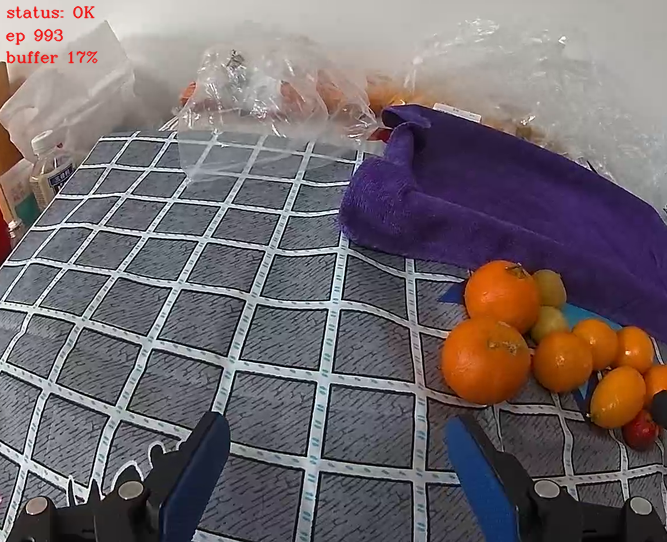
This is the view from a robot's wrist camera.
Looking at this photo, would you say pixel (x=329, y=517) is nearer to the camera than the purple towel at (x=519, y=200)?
Yep

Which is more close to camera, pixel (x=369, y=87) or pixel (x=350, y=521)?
Pixel (x=350, y=521)

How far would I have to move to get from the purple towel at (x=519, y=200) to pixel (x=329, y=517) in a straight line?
11.7 inches

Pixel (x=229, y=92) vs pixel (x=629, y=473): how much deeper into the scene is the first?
7.2 inches

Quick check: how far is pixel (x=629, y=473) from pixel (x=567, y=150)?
14.7 inches

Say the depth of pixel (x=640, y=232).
12.1 inches

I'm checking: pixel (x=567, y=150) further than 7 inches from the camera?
Yep

